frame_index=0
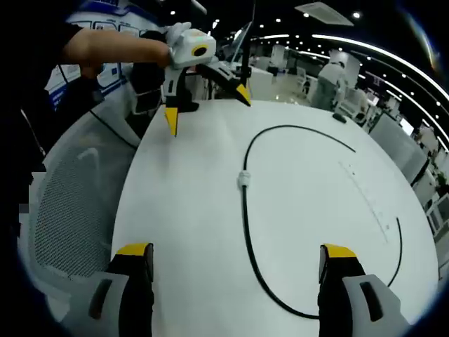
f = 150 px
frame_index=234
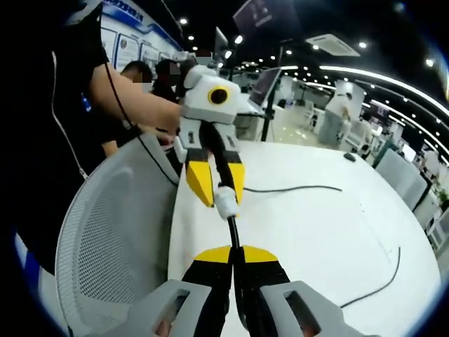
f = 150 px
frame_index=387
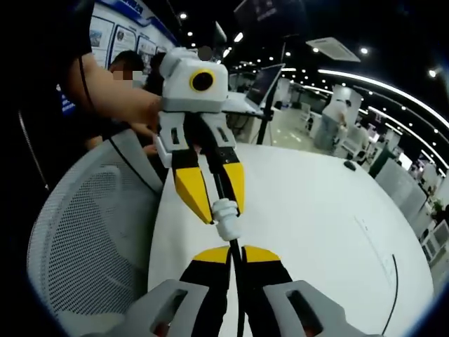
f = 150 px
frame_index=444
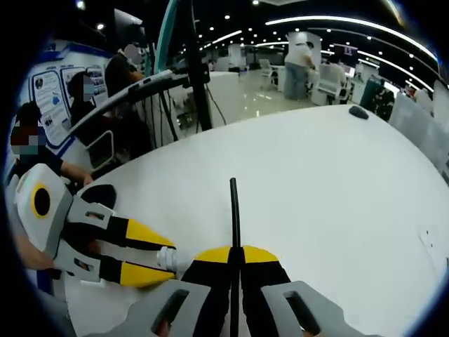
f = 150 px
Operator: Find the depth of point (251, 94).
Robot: 350.3 cm
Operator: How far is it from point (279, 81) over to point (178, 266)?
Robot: 443.3 cm
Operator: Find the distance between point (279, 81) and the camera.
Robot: 337.7 cm
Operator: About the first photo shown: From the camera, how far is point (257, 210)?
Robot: 24.5 cm
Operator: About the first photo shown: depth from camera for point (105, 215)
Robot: 20.0 cm
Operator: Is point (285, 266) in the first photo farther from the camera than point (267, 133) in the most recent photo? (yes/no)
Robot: no
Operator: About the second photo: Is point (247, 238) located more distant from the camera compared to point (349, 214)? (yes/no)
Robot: no
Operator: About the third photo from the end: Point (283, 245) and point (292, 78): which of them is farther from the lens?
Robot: point (292, 78)
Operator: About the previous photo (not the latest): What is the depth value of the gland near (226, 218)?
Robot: 11.0 cm
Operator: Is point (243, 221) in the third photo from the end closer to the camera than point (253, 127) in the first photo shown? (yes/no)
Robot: yes
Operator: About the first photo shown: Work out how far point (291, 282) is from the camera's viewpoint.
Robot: 16.0 cm
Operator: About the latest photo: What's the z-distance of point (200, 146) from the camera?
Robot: 27.7 cm
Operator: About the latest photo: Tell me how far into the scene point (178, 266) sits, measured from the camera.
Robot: 12.2 cm
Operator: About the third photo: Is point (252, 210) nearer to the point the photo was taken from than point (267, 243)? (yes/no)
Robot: no
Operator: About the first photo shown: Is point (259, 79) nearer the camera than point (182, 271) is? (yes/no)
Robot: no
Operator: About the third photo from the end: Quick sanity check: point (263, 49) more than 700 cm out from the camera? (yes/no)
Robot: no
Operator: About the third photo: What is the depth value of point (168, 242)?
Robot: 23.4 cm
